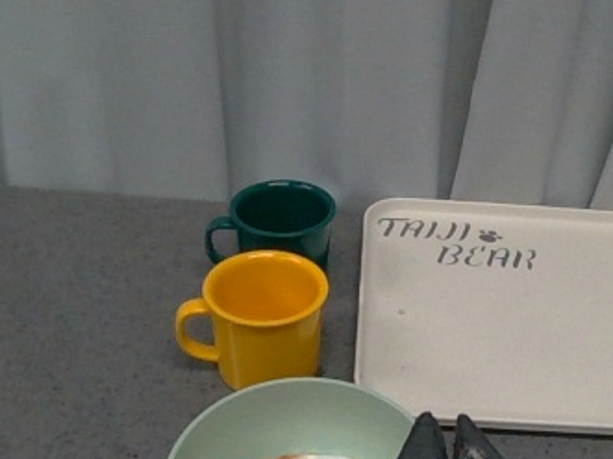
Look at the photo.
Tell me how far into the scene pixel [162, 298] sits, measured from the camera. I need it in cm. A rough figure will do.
The depth is 56cm.
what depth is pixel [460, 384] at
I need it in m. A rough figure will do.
Maybe 0.48m.
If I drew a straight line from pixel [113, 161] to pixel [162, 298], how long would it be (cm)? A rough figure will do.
It comes to 18cm.
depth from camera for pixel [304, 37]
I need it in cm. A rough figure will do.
61cm.
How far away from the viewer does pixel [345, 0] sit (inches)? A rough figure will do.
About 23in.
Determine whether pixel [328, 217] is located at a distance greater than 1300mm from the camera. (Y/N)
N
